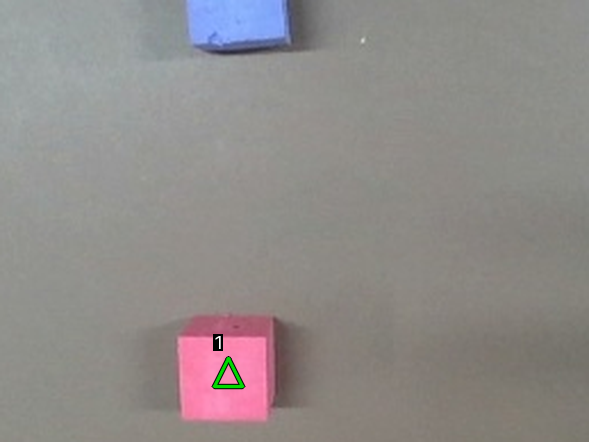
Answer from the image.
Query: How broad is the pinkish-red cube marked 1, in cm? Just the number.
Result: 6.6
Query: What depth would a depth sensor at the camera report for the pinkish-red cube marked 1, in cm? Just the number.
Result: 59.5
